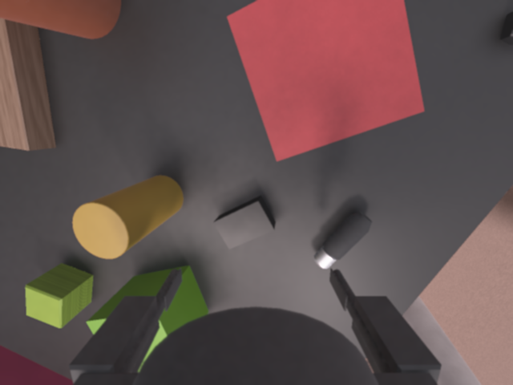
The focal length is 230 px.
The straight-line distance between the gripper tips and the block at (245, 222) is 3.9 cm.
To line the gripper up with the block at (58, 294), it needs to move 17.3 cm to the left.
The displacement from the fingertips to the block at (23, 90) in the end-effector frame is 16.7 cm to the left, 11.9 cm up and 4.8 cm forward.
The gripper-frame vertical offset from the gripper line to the plug at (343, 239) comes out to 1.6 cm up.
